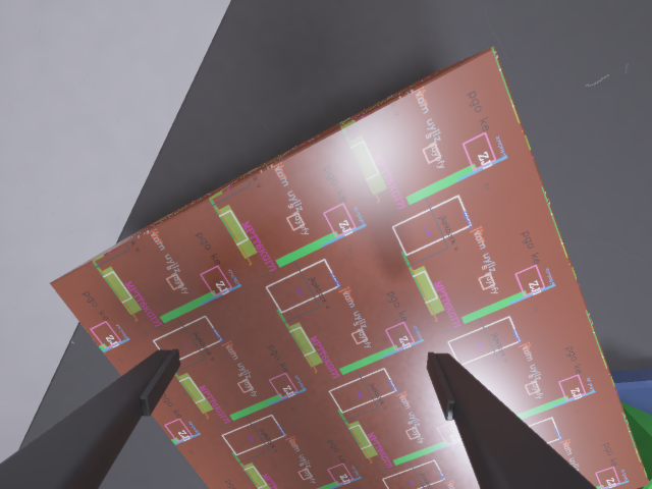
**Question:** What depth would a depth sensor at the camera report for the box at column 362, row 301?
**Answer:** 0.169 meters

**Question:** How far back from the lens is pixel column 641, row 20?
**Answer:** 0.211 meters

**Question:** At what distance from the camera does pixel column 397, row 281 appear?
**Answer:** 0.166 meters

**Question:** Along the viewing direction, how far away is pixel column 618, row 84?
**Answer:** 0.221 meters

